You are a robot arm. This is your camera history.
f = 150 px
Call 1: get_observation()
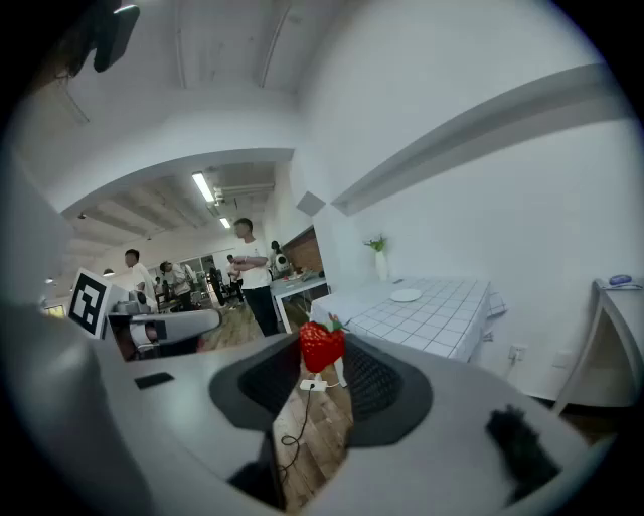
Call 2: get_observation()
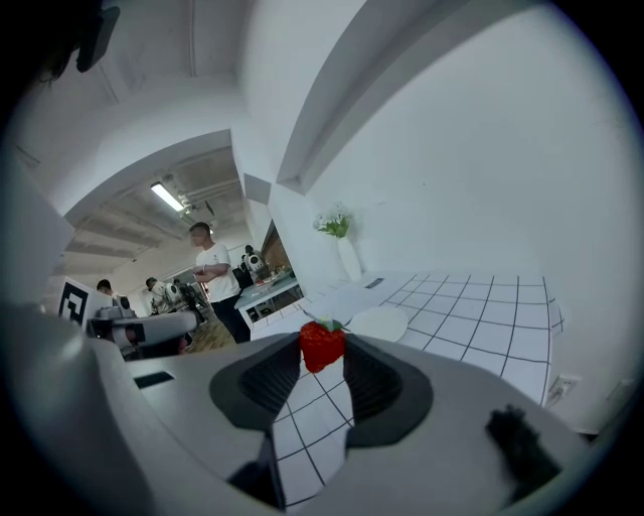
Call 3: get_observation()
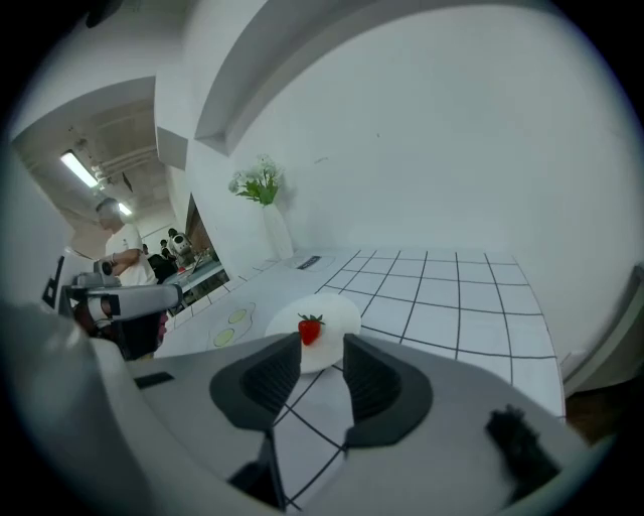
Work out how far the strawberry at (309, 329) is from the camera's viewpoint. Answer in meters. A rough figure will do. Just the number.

0.2

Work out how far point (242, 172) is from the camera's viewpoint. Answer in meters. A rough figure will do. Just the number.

0.4

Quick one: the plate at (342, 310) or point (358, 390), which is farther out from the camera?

plate at (342, 310)

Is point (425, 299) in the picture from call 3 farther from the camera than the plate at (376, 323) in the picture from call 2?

no

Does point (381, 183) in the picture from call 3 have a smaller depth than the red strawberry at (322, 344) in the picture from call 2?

no

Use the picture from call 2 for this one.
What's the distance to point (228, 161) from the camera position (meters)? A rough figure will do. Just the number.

2.6

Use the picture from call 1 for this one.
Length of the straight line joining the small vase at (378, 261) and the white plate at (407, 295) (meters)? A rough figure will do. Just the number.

0.4

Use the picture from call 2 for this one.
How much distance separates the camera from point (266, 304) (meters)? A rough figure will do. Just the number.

3.0

